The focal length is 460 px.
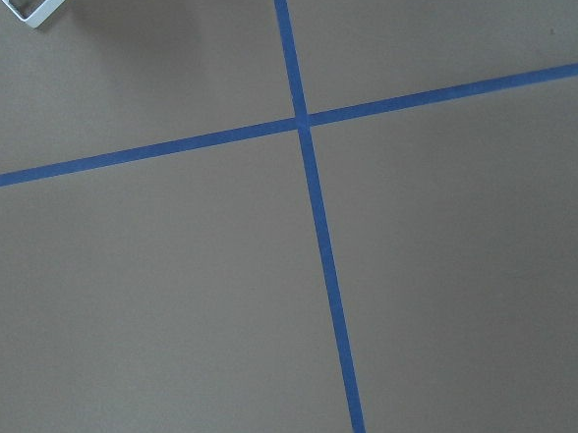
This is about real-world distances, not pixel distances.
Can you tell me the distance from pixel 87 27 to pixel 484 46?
1.027 feet

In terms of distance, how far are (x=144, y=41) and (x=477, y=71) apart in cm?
26.3

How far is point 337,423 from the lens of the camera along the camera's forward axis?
360 millimetres

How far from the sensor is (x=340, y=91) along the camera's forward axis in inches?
14.21

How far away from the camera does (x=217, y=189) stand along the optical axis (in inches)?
14.33

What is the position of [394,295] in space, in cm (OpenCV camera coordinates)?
(8.3, 6.2, 36.0)

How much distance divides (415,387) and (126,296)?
241 mm

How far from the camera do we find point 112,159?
14.42 inches

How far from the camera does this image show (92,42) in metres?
0.367

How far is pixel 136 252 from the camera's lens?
0.366 metres

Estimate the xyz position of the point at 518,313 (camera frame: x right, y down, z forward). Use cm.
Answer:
(17.8, 7.6, 35.7)

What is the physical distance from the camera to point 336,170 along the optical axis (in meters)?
0.361

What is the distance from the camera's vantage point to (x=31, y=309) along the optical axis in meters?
0.369

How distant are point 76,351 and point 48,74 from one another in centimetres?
22.6

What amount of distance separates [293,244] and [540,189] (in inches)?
7.68

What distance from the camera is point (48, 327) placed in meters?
0.369

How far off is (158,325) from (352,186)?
0.627 feet

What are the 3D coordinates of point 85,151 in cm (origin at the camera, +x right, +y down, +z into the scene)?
(-16.5, -5.2, 36.7)
